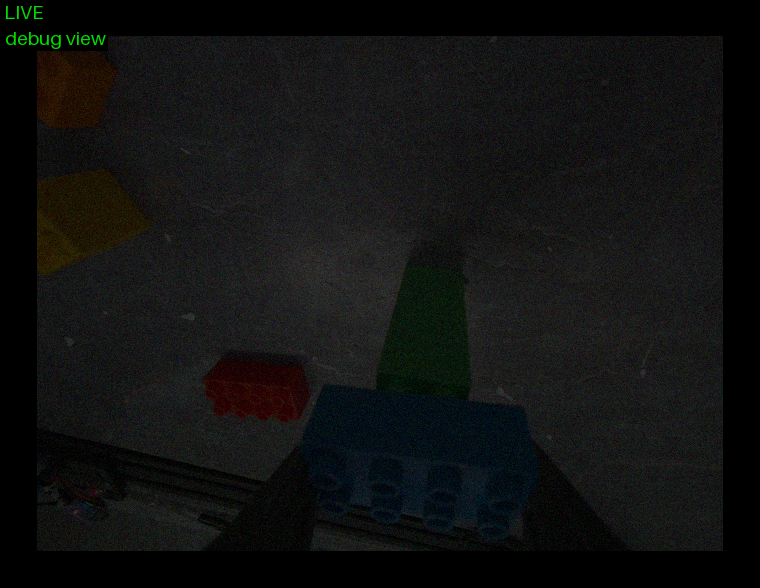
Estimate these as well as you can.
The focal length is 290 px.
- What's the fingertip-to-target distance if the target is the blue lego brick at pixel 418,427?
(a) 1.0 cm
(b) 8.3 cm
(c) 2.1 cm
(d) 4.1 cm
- c
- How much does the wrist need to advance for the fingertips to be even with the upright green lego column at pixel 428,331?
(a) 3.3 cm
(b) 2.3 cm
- a
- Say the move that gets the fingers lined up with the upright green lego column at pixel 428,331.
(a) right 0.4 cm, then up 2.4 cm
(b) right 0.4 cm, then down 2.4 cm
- a
